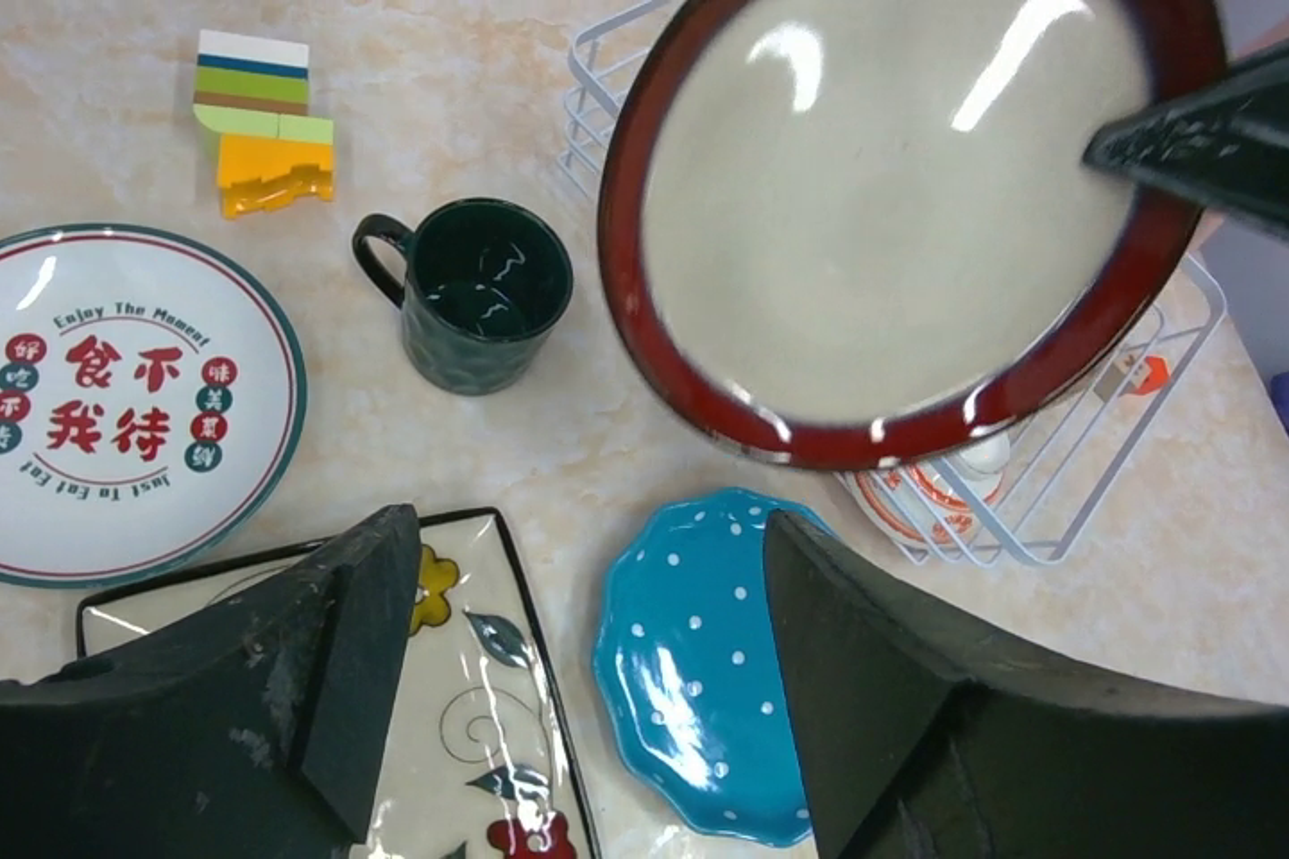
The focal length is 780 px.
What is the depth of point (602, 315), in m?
0.522
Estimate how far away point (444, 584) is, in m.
0.418
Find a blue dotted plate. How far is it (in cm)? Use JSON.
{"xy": [686, 661], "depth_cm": 44.5}
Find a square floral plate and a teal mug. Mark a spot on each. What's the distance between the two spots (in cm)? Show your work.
Square floral plate: at (480, 788), depth ≈ 39.0 cm
Teal mug: at (480, 296), depth ≈ 48.9 cm
Difference across the image ≈ 26.6 cm
Depth difference = 48.9 - 39.0 = 9.9 cm
Straight-line distance = √(difference across the image² + depth difference²) = √(26.6² + 9.9²) = 28.4 cm
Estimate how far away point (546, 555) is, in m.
0.453
